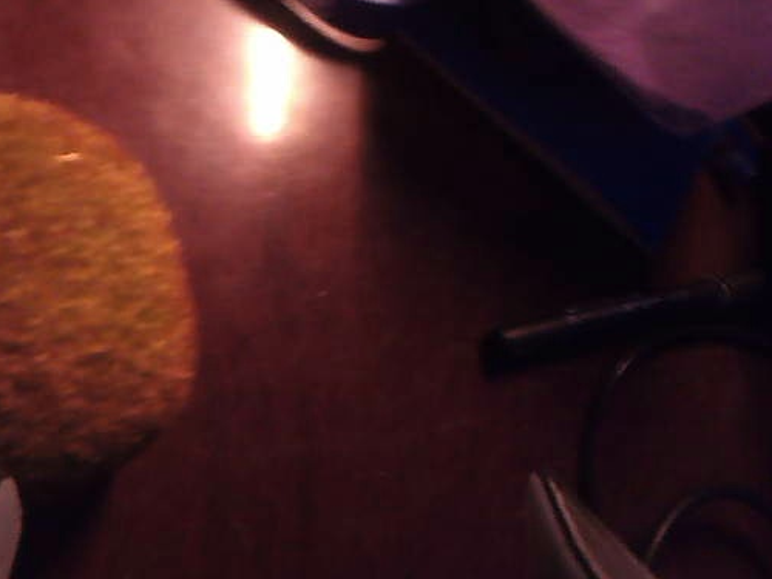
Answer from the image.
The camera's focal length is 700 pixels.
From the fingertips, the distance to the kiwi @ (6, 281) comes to 48 mm.
